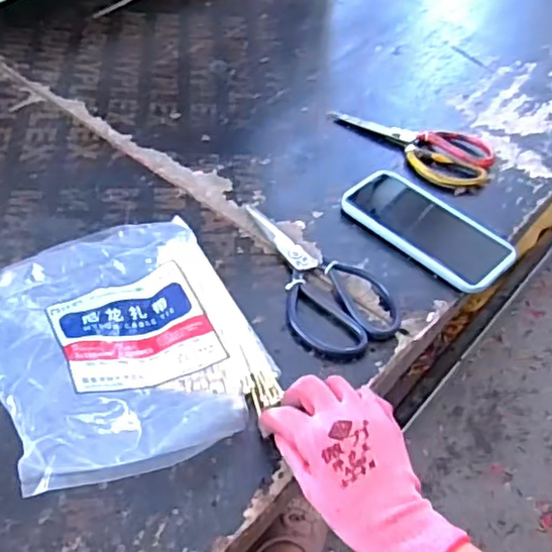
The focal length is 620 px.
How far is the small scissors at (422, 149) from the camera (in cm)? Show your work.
Edge pixels: (335, 123), (491, 148)
Physical span parallel to the image plane ≈ 18.3 cm
Apparent span = √((491 - 335)² + (148 - 123)²) = 158 px
Distance from the camera = focal length · physical span / apparent span = 620 · 18.3 / 158 = 71.8 cm
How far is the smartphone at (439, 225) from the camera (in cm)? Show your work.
Edge pixels: (358, 184), (500, 278)
Physical span parallel to the image plane ≈ 17.0 cm
Apparent span = √((500 - 358)² + (278 - 184)²) = 170 px
Distance from the camera = focal length · physical span / apparent span = 620 · 17.0 / 170 = 62.0 cm
